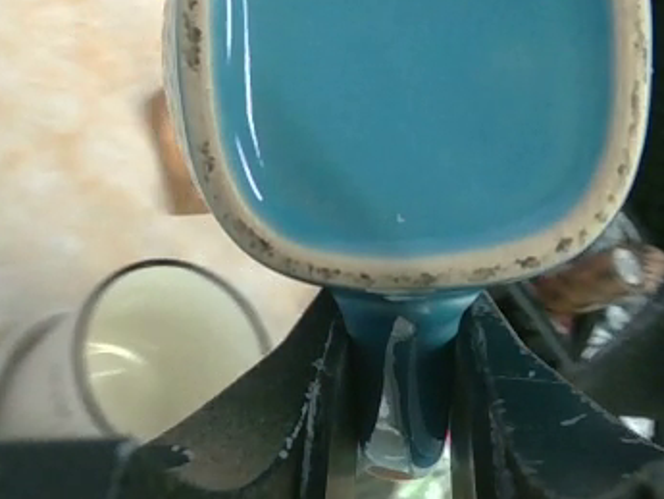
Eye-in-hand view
> distance camera the point at (649, 222)
No need to be exact. Don't use digits.
seventy-three centimetres
> What is the distance between the point at (649, 222) and the point at (0, 278), measured point to point? No need to be exact. Don't use digits.
fifty-five centimetres
> what is distance of the point at (45, 24) to the camera
No need to be exact. Don't use digits.
forty-nine centimetres
> Tell me how far it is between the point at (45, 24) and the point at (484, 195). No need to be exact. Don't use digits.
forty-six centimetres
> Order the point at (484, 195) and the point at (572, 274) by distance to the camera: which is closest?
the point at (484, 195)
> Less than 20 centimetres from the camera: is that where the point at (0, 278) is?
no
